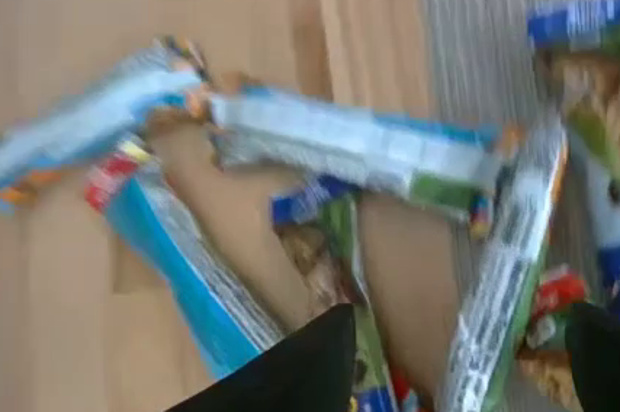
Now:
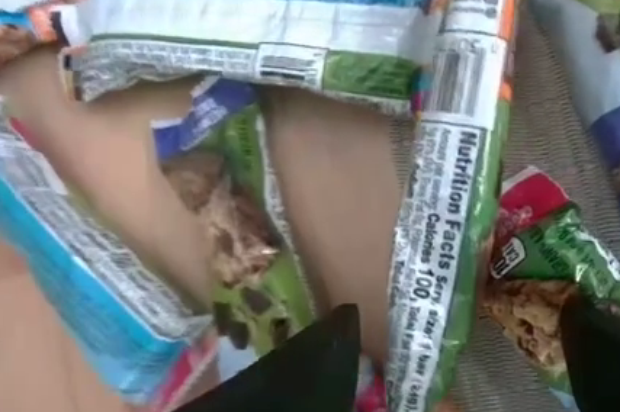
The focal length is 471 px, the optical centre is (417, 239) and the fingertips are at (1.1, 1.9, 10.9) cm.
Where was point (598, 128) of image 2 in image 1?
[601, 257]
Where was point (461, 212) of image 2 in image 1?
[507, 314]
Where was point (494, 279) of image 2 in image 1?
[530, 349]
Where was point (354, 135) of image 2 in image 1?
[422, 225]
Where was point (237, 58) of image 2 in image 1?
[347, 167]
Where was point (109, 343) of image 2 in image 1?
[229, 358]
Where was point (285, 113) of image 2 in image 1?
[371, 200]
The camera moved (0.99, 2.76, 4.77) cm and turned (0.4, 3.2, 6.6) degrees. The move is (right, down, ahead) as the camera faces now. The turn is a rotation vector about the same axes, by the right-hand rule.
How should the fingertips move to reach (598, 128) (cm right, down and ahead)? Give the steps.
Match in image 1: (601, 257)
Lens distortion: small
Without the rotation = (601, 257) rotated by (-0.4, -3.2, -6.6) degrees = (572, 241)
Parallax in y = 241 - 128 = 113 px
Pixels from centre = 241 - 239 = 2 px
Depth = (focal length · move down - pixels from centre · move ahead) / parallax = (471 · 2.76 - 2 · 4.77) / 113 = (1299.96 - 9.54) / 113 = 1290.42 / 113 = 11.4 cm
Right of the camera = (x - centre x) · depth / focal length = (598 - 417) · 11.4 / 471 = 4.4 cm
Down from the camera = (y - centre y) · depth / focal length = (128 - 239) · 11.4 / 471 = -2.7 cm
Offset = (right, down, depth) - fingertips = (4.4, -2.7, 11.4) - (1.1, 1.9, 10.9) = (3.3, -4.6, 0.5) cm
Between the fingers? no
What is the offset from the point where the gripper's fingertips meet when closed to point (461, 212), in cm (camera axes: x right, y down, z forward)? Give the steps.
Match in image 1: (507, 314)
Lens distortion: small
Without the rotation = (507, 314) rotated by (-0.4, -3.2, -6.6) degrees = (488, 307)
Parallax in y = 307 - 212 = 95 px
Pixels from centre = 307 - 239 = 68 px
Depth = (focal length · move down - pixels from centre · move ahead) / parallax = (471 · 2.76 - 68 · 4.77) / 95 = (1299.96 - 324.36) / 95 = 975.6 / 95 = 10.3 cm
Right of the camera = (x - centre x) · depth / focal length = (461 - 417) · 10.3 / 471 = 1.0 cm
Down from the camera = (y - centre y) · depth / focal length = (212 - 239) · 10.3 / 471 = -0.6 cm
Offset = (right, down, depth) - fingertips = (1.0, -0.6, 10.3) - (1.1, 1.9, 10.9) = (-0.1, -2.5, -0.6) cm
Between the fingers? no
